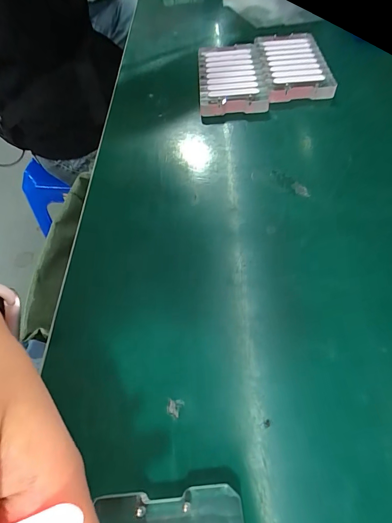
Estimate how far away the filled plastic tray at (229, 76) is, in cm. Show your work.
Endpoints: (234, 45), (234, 113)
Actual size ~ 7.4 cm
Size in the image = 113 - 45 = 68 px
Focal length ~ 310 px
Depth = focal length * actual size / size in the image = 310 * 7.4 / 68 = 33.7 cm
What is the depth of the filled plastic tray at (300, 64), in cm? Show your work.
Endpoints: (254, 39), (333, 97)
Actual size ~ 10.8 cm
Size in the image = sqrt((333 - 254)**2 + (97 - 39)**2) = 98 px
Depth = focal length * actual size / size in the image = 310 * 10.8 / 98 = 34.2 cm
